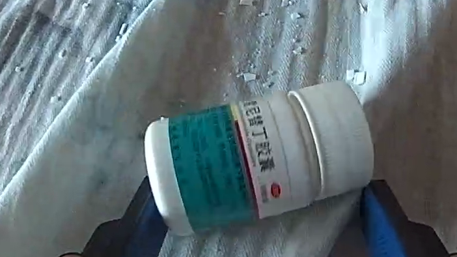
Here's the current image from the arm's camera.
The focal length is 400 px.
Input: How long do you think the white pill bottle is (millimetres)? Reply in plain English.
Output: Approximately 58 millimeters.
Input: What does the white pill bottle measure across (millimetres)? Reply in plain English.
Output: 31 millimeters or so.
